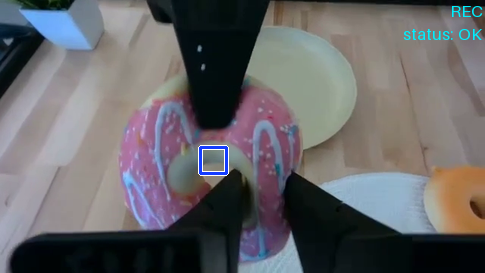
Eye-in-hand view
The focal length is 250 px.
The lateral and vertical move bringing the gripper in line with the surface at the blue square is 23 millimetres left and 12 millimetres up.
